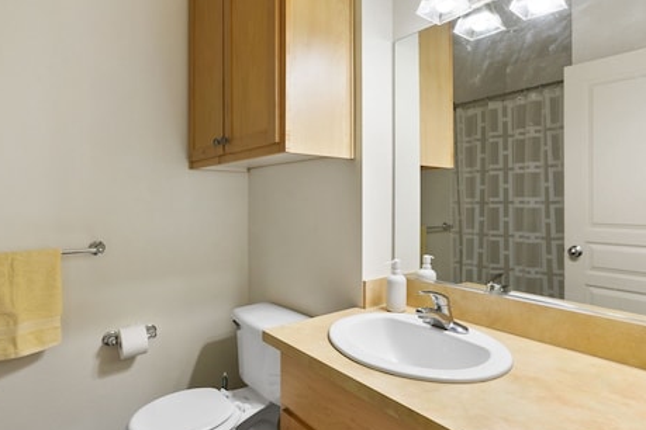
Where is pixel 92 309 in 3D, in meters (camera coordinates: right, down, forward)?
(-1.01, 0.41, 1.63)

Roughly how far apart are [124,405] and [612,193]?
2.05 m

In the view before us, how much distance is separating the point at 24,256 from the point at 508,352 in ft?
5.56

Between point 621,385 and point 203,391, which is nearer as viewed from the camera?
point 621,385

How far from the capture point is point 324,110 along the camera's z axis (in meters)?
1.31

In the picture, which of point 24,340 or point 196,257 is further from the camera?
point 196,257

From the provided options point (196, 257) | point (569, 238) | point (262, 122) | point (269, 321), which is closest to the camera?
point (569, 238)

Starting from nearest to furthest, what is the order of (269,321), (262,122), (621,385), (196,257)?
(621,385), (262,122), (269,321), (196,257)

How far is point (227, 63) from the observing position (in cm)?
151

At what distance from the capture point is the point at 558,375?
0.87 metres

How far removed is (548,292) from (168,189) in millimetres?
1625

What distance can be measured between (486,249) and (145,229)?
4.83ft

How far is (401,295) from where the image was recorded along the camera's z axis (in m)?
1.33

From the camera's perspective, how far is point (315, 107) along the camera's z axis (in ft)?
4.23

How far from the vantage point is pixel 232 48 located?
4.84ft

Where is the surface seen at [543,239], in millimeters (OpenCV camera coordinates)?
(655, 73, 1120)

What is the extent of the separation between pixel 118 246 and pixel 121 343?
42 cm

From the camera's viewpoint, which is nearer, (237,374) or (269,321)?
(269,321)

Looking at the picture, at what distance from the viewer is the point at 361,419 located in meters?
0.88

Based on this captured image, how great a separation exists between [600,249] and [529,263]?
0.61ft

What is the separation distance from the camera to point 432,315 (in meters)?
1.16

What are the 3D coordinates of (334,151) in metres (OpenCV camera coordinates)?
(0.04, -0.23, 1.35)

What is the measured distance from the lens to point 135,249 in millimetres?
1739
